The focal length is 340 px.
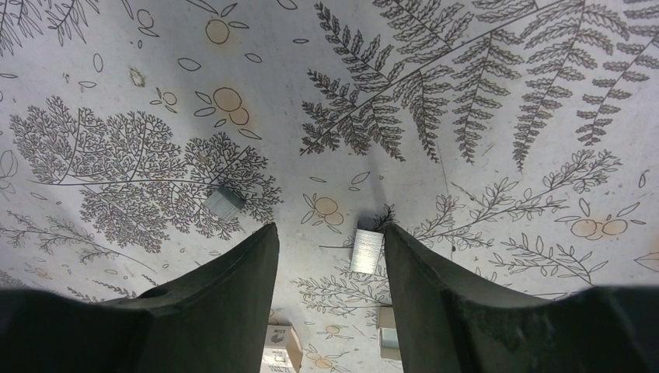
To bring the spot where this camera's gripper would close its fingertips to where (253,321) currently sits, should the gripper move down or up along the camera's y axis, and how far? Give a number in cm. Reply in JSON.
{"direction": "down", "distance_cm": 2.2}

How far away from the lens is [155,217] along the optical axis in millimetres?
174

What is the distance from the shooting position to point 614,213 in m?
0.13

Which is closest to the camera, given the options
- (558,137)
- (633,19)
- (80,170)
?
(633,19)

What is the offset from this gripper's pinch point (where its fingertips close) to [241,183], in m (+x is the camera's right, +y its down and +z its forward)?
(-0.040, -0.021, 0.002)

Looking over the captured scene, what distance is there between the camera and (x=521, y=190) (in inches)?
5.08

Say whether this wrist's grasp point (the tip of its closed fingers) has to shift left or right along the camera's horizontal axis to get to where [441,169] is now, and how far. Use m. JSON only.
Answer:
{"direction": "right", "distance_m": 0.043}

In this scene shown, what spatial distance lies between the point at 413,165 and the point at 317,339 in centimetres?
13.8

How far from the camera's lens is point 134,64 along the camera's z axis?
12.7 centimetres

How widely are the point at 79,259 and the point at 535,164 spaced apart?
0.25 metres

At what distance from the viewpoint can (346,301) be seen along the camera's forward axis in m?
0.19

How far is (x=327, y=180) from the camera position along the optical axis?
14.2 centimetres

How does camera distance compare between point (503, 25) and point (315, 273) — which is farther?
point (315, 273)

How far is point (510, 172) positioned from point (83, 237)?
0.23 m

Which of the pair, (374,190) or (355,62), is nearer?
(355,62)

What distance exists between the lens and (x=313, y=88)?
0.12 metres

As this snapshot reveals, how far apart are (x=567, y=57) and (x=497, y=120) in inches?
1.03

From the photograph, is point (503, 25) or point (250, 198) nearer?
point (503, 25)

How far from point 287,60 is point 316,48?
11mm

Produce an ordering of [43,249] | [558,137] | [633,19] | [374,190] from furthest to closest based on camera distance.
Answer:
[43,249] > [374,190] > [558,137] > [633,19]

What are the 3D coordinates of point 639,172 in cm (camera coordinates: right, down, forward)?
(10.8, -0.6, 11.7)

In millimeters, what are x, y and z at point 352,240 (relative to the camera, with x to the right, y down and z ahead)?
(9, 24, 159)

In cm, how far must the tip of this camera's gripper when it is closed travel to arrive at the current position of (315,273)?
3.8

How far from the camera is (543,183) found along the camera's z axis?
0.13 metres

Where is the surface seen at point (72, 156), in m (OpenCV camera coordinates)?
(-0.125, -0.016, 0.159)

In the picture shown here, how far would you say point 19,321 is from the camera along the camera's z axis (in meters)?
0.03

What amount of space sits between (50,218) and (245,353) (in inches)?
6.63
